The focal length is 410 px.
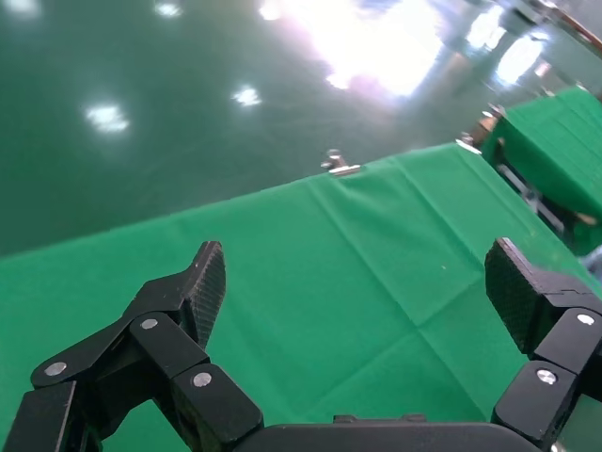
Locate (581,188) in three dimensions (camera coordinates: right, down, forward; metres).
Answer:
(1.008, -0.134, 1.396)

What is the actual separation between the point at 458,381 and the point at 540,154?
44.88 inches

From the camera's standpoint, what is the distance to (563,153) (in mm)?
1492

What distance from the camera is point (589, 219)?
1.41 m

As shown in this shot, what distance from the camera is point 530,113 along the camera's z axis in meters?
1.59

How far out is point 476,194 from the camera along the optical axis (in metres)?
0.99

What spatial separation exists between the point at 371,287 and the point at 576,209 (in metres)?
1.18

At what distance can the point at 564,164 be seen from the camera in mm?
1438

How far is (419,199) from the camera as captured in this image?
0.88m

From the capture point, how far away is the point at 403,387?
600 millimetres

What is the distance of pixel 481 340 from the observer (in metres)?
0.71

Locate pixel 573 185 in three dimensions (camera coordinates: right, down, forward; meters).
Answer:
(0.984, -0.149, 1.407)

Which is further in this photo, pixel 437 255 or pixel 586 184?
pixel 586 184

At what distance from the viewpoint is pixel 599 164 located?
1.58m

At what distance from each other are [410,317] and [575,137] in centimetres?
147.3

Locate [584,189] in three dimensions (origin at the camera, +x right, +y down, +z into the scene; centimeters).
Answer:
(101.7, -13.0, 139.2)

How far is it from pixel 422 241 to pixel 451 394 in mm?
291

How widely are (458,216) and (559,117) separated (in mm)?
1204

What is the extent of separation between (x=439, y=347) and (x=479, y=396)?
0.324 ft
